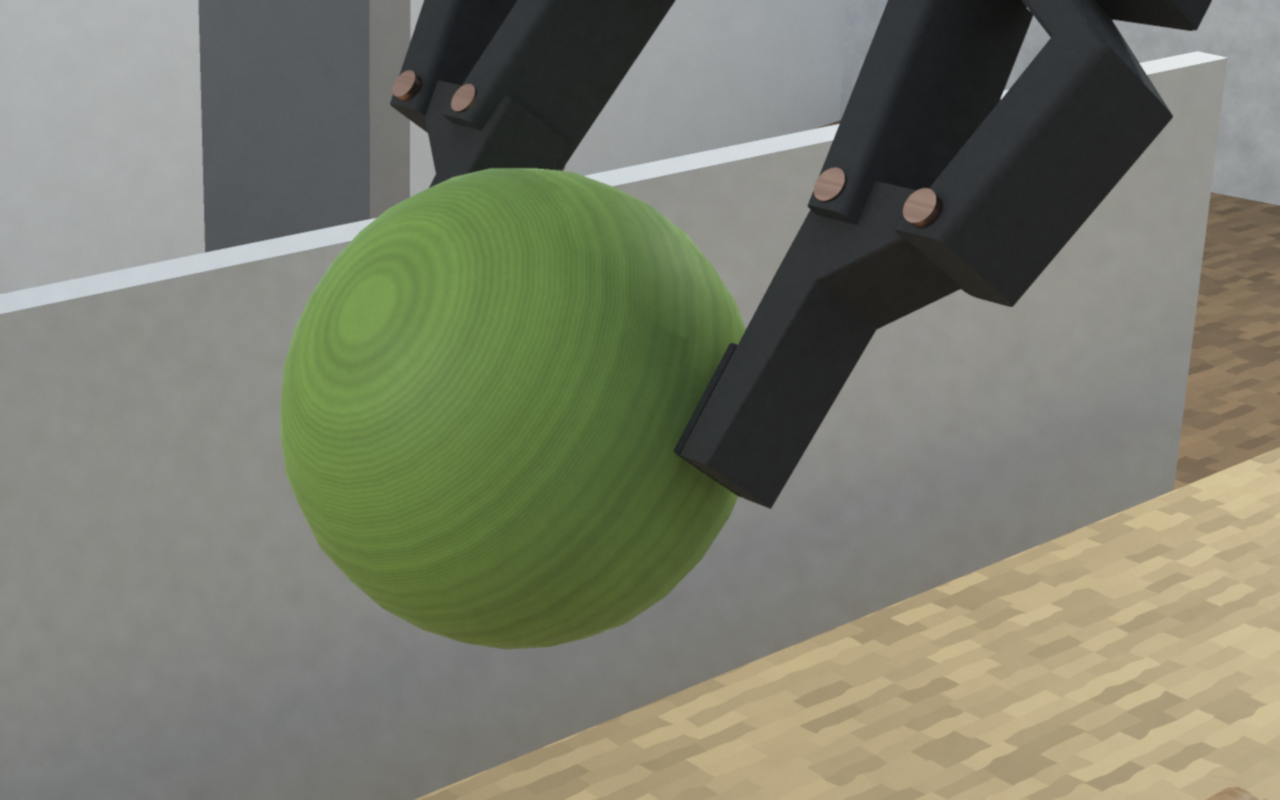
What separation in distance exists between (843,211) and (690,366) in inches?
1.05

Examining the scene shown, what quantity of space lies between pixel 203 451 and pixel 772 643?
38.2 cm

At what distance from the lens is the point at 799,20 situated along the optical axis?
15.048 feet

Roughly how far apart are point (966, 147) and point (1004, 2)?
32 millimetres

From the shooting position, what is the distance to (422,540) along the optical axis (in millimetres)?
289

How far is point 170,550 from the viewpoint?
0.927 metres

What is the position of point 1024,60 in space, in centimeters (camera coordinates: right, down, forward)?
(73.0, -64.5, 453.3)

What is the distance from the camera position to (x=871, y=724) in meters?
1.004

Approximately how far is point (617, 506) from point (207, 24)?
2.442m

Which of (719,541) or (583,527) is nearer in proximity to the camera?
(583,527)

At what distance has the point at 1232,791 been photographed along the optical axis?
2.987 ft

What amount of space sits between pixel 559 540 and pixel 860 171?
0.057 m

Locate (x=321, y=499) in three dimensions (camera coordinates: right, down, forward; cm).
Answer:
(-4.0, 1.2, 29.7)

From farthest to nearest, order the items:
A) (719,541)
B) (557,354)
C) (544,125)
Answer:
1. (719,541)
2. (544,125)
3. (557,354)

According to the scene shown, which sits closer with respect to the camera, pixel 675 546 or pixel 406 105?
pixel 675 546

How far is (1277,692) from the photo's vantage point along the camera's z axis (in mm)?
1047

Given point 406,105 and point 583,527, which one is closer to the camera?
point 583,527

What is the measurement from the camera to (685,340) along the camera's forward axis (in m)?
0.292

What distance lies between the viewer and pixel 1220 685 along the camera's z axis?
3.448ft

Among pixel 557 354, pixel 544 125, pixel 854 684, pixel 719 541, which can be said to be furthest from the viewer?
pixel 719 541

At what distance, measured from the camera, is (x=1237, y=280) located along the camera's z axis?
3.866m

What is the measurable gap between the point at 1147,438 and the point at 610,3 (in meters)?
1.099

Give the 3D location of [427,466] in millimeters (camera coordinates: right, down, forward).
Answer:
(-25, 8, 285)
